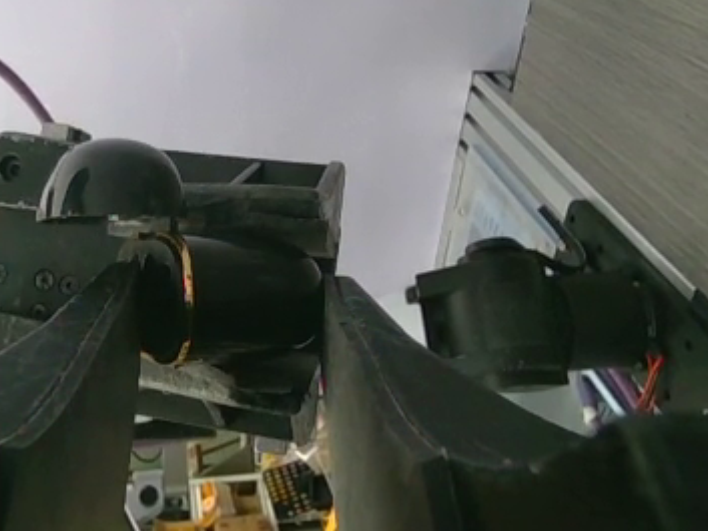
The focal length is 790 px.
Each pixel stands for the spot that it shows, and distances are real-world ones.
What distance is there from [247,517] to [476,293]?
3768mm

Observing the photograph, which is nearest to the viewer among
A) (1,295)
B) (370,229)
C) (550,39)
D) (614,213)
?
(1,295)

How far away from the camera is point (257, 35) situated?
675mm

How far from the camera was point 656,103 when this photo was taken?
50.8 centimetres

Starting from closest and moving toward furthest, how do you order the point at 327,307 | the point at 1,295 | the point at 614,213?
the point at 327,307 < the point at 1,295 < the point at 614,213

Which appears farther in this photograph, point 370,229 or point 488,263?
point 370,229

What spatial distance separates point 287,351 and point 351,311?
2.2 centimetres

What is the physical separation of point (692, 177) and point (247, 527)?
3786 mm

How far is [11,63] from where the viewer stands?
0.630 metres

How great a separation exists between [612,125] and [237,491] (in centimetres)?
387.8

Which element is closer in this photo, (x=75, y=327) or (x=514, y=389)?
(x=75, y=327)

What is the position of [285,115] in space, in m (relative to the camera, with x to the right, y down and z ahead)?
(-0.065, -0.142, 0.730)

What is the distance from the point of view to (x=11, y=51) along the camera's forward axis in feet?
2.043

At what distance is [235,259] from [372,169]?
2.200ft

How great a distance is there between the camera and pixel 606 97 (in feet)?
1.829

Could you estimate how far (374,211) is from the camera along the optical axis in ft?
2.706

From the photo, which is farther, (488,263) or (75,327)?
(488,263)

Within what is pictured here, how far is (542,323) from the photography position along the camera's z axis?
1.557 ft

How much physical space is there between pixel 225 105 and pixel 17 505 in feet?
2.208

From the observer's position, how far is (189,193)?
0.506 ft

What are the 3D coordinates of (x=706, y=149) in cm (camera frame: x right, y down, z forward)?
(19.9, -6.7, 47.1)

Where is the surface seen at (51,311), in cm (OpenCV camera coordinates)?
(-8.6, 1.3, 21.6)

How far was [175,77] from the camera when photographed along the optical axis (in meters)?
0.678
